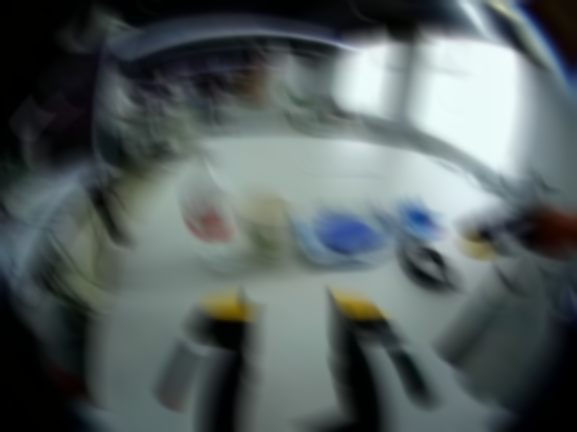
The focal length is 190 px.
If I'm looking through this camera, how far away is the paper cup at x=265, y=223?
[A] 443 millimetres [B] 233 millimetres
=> B
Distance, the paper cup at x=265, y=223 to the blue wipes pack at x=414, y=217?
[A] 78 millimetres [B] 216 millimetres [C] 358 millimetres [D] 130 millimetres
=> C
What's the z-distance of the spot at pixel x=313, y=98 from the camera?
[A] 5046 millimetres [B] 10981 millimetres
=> A
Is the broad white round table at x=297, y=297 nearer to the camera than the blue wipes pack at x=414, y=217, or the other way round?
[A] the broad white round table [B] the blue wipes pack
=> A
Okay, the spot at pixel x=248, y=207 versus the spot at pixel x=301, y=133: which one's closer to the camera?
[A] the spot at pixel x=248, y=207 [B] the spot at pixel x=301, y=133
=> A
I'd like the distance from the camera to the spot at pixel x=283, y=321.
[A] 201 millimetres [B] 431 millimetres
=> A
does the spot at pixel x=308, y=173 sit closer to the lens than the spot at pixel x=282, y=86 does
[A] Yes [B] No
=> A
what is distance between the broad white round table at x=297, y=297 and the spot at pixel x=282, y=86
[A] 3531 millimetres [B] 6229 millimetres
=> B
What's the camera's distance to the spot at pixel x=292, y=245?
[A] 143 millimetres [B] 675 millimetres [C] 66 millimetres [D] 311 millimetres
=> D
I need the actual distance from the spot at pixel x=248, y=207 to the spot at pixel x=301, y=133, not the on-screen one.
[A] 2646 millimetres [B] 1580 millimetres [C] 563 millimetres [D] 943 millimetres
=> D
